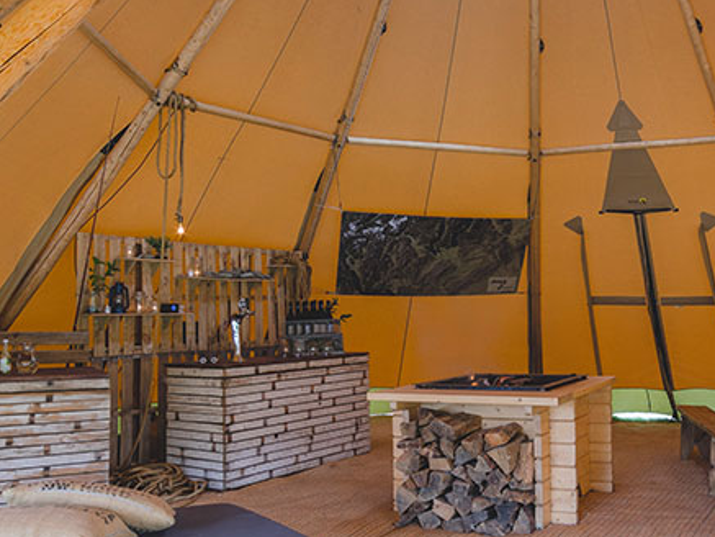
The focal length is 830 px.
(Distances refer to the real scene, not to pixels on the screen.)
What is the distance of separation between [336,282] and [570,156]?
2789mm

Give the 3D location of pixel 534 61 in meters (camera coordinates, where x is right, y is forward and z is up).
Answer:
(1.68, 7.67, 1.96)

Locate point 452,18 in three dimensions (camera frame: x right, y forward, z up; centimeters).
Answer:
(89, 753, 227)

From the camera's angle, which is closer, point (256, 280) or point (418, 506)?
point (418, 506)

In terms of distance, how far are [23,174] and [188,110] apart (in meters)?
1.42

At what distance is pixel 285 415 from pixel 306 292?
1879mm

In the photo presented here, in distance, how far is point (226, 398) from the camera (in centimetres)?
656

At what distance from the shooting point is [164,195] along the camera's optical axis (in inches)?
290

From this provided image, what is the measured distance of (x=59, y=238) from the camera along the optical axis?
6.68 m

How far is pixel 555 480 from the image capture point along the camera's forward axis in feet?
16.9

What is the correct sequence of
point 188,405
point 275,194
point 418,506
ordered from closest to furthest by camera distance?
point 418,506
point 188,405
point 275,194

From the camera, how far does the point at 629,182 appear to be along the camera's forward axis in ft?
26.3

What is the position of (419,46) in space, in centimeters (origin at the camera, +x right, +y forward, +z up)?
(61, 775, 206)

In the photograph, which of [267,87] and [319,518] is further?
[267,87]

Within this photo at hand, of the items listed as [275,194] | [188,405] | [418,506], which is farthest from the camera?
[275,194]

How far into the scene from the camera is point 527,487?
4.97 metres

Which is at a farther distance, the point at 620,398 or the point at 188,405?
the point at 620,398

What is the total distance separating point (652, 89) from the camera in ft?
24.3

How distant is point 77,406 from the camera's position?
18.7 feet

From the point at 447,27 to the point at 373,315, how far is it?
10.5ft

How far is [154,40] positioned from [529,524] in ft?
14.0

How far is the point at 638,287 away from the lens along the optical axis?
331 inches

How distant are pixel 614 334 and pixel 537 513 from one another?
428 centimetres
